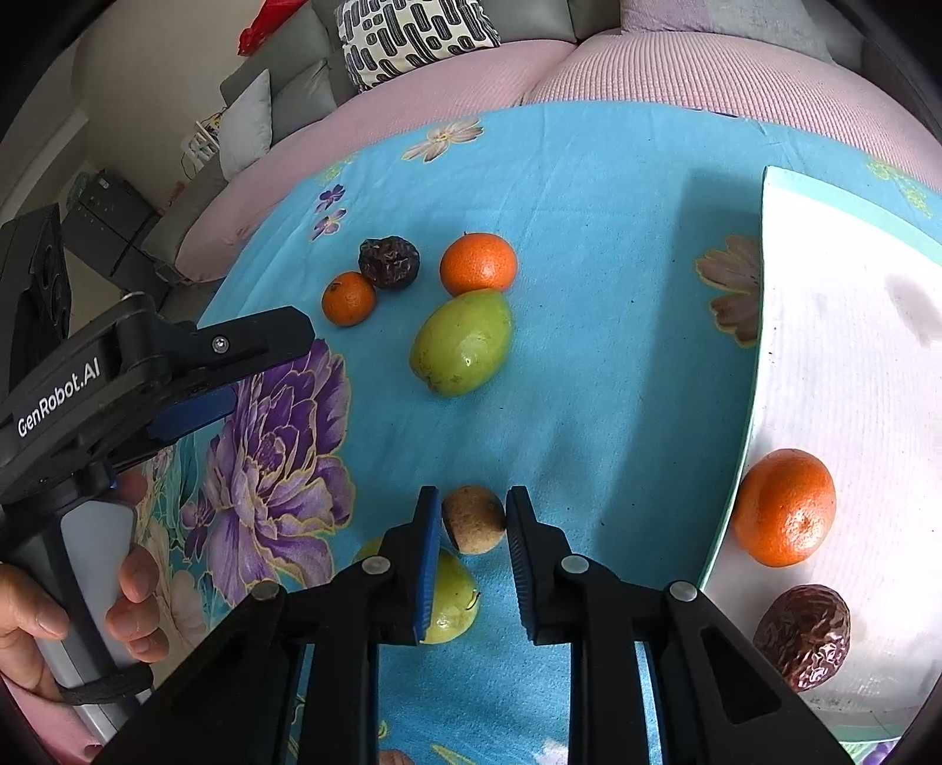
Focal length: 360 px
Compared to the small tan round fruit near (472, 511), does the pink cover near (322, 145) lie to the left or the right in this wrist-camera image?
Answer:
left
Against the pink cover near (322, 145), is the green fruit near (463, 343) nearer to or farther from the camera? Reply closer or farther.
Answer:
closer
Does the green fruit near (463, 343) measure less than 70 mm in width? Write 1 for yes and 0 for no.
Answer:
1
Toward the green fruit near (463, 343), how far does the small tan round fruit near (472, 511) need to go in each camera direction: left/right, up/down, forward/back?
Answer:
left: 4 mm, up: 61 mm and forward: 20 mm
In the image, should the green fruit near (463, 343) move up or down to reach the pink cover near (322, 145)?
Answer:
up
